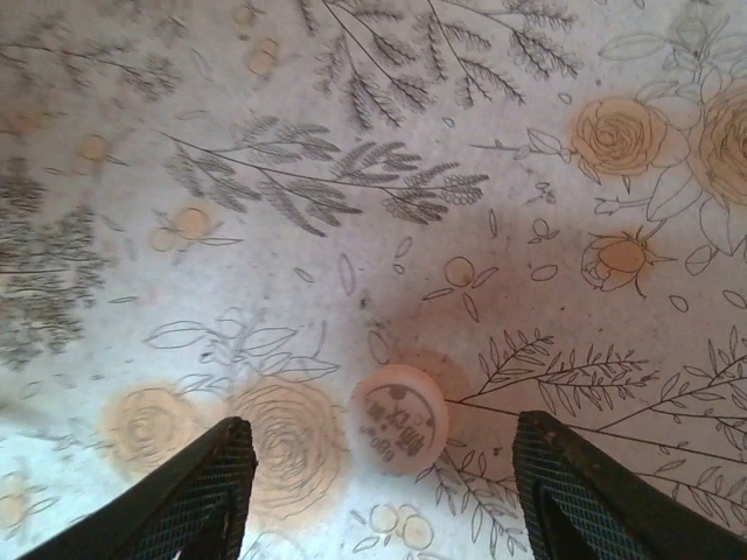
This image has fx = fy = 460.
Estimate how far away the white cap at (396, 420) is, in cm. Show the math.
Real size ≈ 2.8 cm
Endpoints: (350, 420), (448, 420)
Size in the image = 448 - 350 = 98 px
Distance from the camera = focal length × real size / size in the image = 460 × 2.8 / 98 = 13.1 cm
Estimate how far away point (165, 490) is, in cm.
6.3
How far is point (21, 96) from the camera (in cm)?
16.3
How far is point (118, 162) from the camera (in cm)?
15.6
